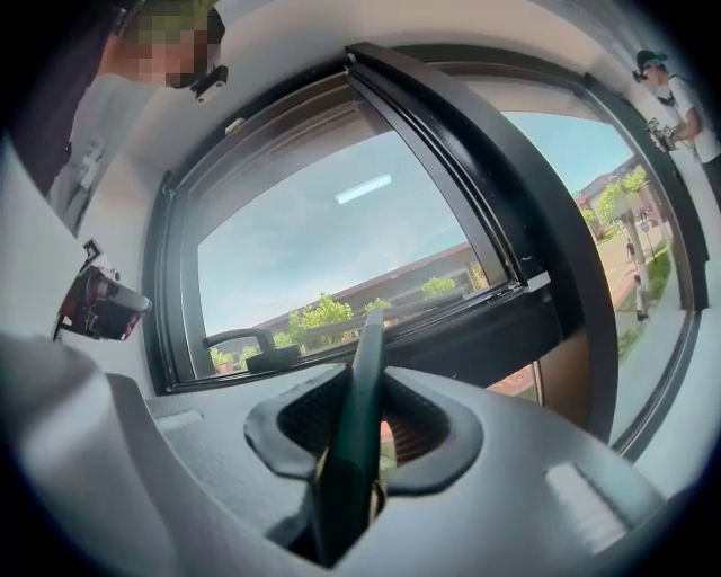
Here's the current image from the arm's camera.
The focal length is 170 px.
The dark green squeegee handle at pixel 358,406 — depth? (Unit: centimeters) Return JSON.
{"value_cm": 8.5}
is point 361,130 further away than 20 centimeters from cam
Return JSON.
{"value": true}
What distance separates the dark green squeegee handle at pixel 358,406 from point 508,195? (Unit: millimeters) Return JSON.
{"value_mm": 258}
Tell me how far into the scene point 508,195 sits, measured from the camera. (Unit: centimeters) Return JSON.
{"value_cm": 15.5}
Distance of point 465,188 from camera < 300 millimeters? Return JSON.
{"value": true}
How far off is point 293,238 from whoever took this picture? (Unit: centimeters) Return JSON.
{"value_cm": 48.4}
